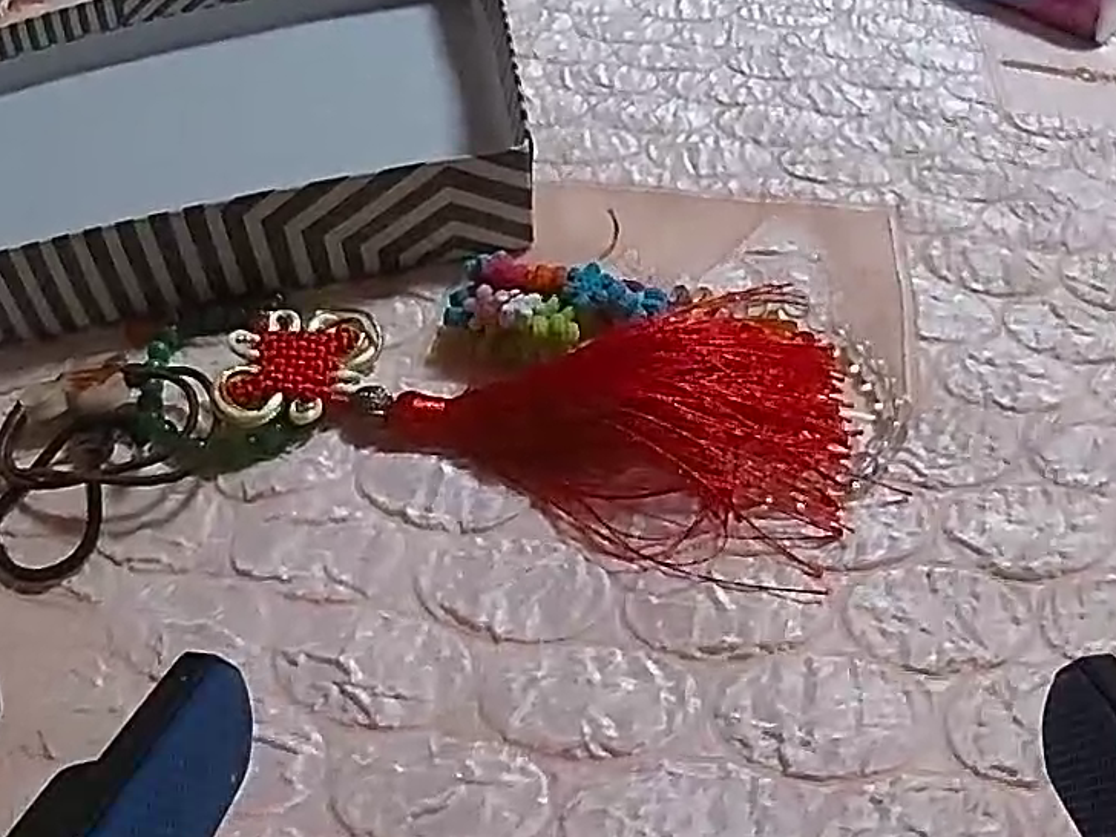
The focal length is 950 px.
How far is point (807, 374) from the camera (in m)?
0.24
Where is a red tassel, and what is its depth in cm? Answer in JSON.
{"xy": [687, 439], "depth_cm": 22.6}
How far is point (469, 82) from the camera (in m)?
0.37
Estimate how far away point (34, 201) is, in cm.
32.3
